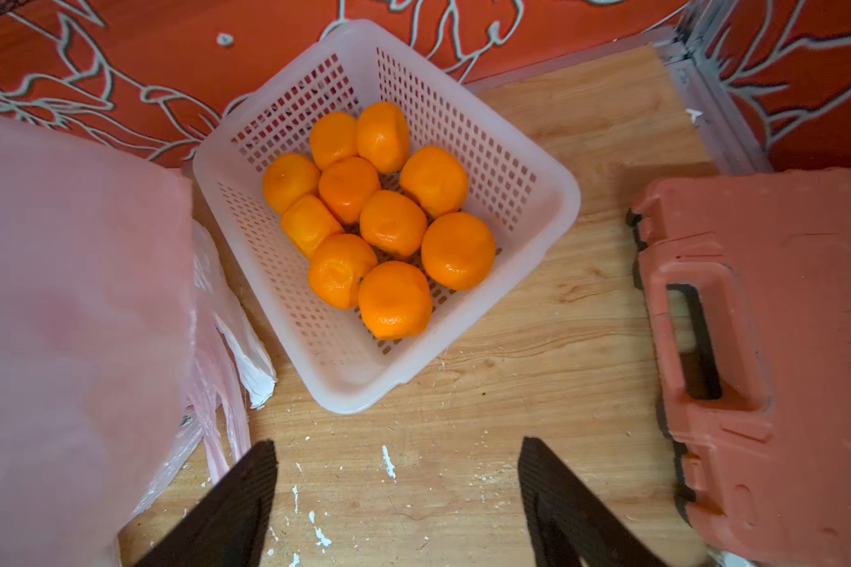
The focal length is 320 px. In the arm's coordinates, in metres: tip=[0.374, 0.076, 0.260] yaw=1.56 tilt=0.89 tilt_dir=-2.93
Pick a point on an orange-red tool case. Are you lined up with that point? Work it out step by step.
Orange-red tool case: pixel (770, 341)
Where the gripper would land if lowered straight down: (466, 430)
Error right in the image ≈ 0.227 m
Error up in the image ≈ 0.060 m
Image right, in the arm's axes = (cos(yaw), sin(yaw)) = (cos(1.56), sin(1.56)) = (0.011, 1.000)
Image up, in the arm's axes = (-sin(yaw), cos(yaw)) = (-1.000, 0.011)
Move = error right · image right + error up · image up = 0.227 · (0.011, 1.000) + 0.060 · (-1.000, 0.011) = (-0.058, 0.228) m
New position = tip + move = (0.374, 0.076) + (-0.058, 0.228) = (0.316, 0.304) m
Length of the move = √((-0.058)² + 0.228²) = 0.235 m
Lined up (within 0.02 m)? 0.235 ≥ 0.02, so no
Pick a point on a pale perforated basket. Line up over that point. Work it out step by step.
Pale perforated basket: pixel (521, 168)
Where the gripper would land if lowered straight down: (466, 430)
Error right in the image ≈ 0.070 m
Error up in the image ≈ 0.202 m
Image right, in the arm's axes = (cos(yaw), sin(yaw)) = (cos(1.56), sin(1.56)) = (0.011, 1.000)
Image up, in the arm's axes = (-sin(yaw), cos(yaw)) = (-1.000, 0.011)
Move = error right · image right + error up · image up = 0.070 · (0.011, 1.000) + 0.202 · (-1.000, 0.011) = (-0.201, 0.072) m
New position = tip + move = (0.374, 0.076) + (-0.201, 0.072) = (0.173, 0.148) m
Length of the move = √((-0.201)² + 0.072²) = 0.214 m
Already lined up (within 0.02 m)? 0.214 ≥ 0.02, so no
